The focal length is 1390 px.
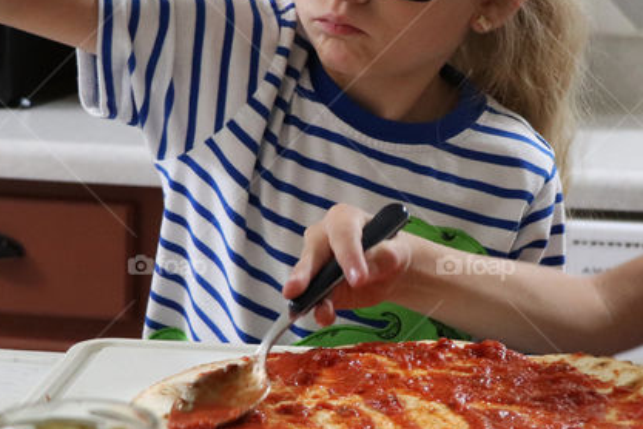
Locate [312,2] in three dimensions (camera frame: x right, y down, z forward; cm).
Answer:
(-1, -20, 131)

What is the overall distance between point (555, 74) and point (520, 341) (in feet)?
1.34

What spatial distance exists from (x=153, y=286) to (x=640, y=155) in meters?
0.86

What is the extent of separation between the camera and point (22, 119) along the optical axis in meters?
2.15

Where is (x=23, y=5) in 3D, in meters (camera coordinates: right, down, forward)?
(-0.26, -0.18, 1.26)

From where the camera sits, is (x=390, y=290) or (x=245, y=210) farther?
(x=245, y=210)

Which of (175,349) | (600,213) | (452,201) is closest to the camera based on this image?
(175,349)

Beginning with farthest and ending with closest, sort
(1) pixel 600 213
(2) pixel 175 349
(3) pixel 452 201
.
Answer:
(1) pixel 600 213 > (3) pixel 452 201 > (2) pixel 175 349

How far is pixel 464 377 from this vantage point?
1.08m

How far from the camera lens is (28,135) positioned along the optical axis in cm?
206

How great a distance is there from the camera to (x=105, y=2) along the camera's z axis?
132cm

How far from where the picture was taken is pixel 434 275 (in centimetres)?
124

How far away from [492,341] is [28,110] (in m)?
1.23

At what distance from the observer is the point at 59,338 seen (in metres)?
2.06

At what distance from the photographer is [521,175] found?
1.46m

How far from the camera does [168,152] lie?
143 centimetres

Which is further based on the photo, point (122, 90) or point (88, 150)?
point (88, 150)

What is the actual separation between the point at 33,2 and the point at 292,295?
0.37 metres

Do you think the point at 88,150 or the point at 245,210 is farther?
the point at 88,150

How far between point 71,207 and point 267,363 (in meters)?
0.96

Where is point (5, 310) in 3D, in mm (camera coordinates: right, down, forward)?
(-454, 140, 2053)

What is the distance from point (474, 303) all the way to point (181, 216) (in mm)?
387

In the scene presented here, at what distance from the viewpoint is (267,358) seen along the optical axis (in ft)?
3.64
